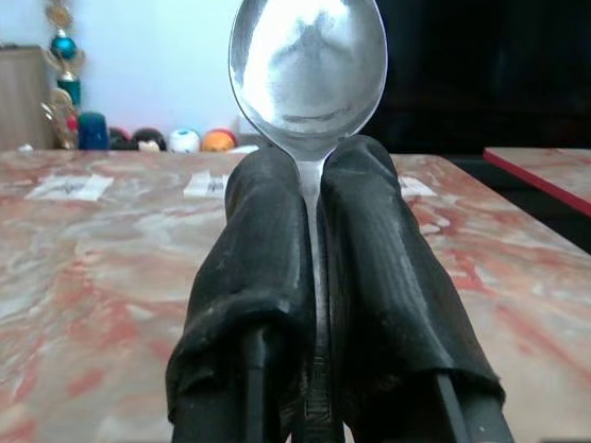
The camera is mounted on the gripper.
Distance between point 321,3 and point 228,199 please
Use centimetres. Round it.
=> 6 cm
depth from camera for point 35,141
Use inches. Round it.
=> 48 in
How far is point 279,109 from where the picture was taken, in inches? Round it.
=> 4 in
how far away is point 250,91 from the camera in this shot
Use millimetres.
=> 111 mm
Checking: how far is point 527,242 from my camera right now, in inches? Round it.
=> 22 in
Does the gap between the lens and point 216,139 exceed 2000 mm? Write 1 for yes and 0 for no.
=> 0
